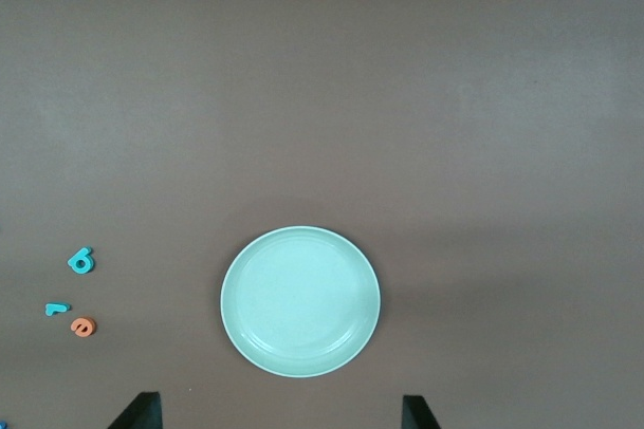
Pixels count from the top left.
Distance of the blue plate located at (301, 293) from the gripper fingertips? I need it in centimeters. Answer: 36.4
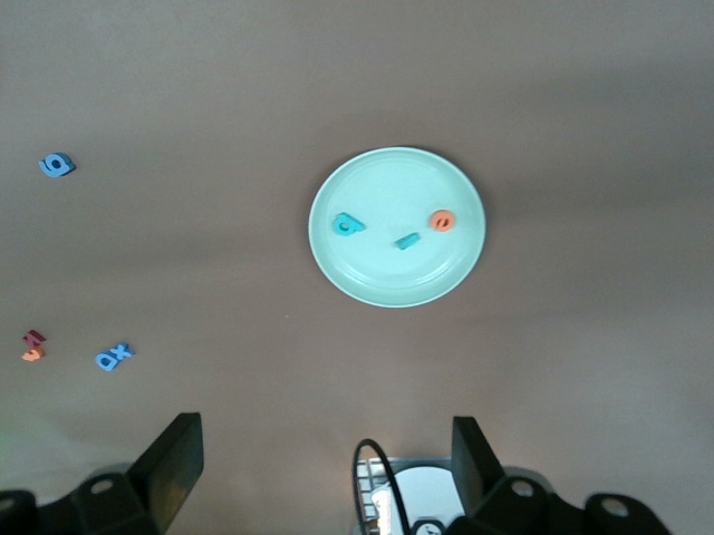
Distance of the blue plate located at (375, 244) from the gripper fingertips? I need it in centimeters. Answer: 37.0
